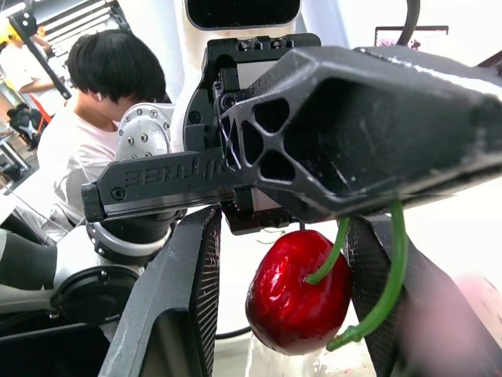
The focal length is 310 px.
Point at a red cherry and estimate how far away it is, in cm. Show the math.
Location: (299, 292)
Edge pixels: (256, 271), (345, 315)
Size in pixels = sqrt((345 - 256)^2 + (315 - 271)^2) = 99 px
Actual size: about 2.4 cm
Distance = focal length * actual size / size in pixels = 310 * 2.4 / 99 = 7.5 cm
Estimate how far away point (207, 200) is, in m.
0.100
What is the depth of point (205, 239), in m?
0.074
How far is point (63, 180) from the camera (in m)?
0.842
